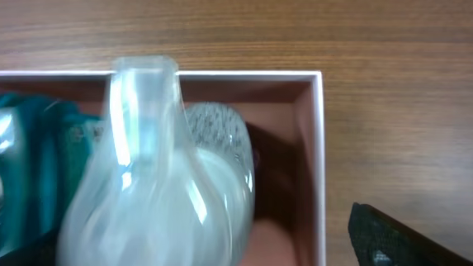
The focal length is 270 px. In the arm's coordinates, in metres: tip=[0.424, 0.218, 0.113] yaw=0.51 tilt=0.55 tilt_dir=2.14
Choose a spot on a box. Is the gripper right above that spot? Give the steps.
Box: pixel (286, 126)
Going straight down, the gripper lands at: (245, 177)
Gap right in the picture ≈ 0.033 m
Gap up in the picture ≈ 0.041 m
Picture right, in the arm's axes = (cos(yaw), sin(yaw)) = (cos(0.51), sin(0.51)) = (0.873, 0.488)
Picture up, in the arm's axes = (-sin(yaw), cos(yaw)) = (-0.488, 0.873)
Move = gap right · picture right + gap up · picture up = 0.033 · (0.873, 0.488) + 0.041 · (-0.488, 0.873) = (0.009, 0.052) m
Goal = tip + move = (0.424, 0.218) + (0.009, 0.052) = (0.433, 0.270) m
Distance to move = √(0.009² + 0.052²) = 0.053 m
Lined up (within 0.02 m)? 0.053 ≥ 0.02, so no
